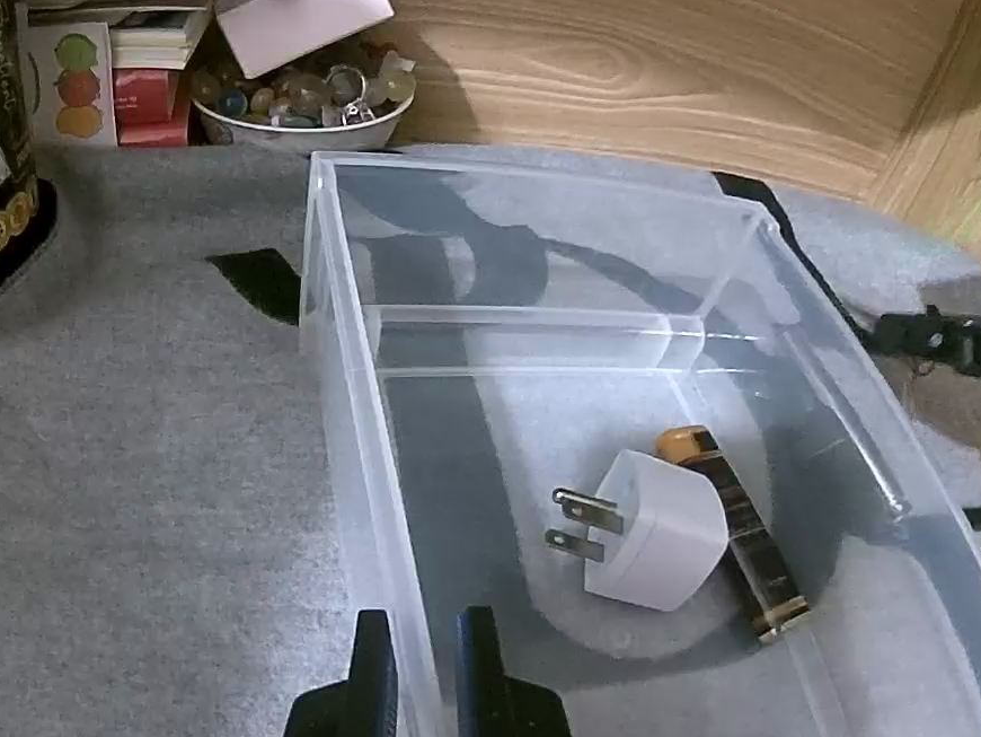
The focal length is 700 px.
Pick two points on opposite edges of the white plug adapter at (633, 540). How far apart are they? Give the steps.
Actual size ≈ 4.1 cm
Edges: (614, 598), (660, 460)
Size in pixels = √((660 − 614)² + (598 − 460)²) = 145 px
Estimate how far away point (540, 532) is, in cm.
21.2
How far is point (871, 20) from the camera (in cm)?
34.5
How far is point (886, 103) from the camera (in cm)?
40.2
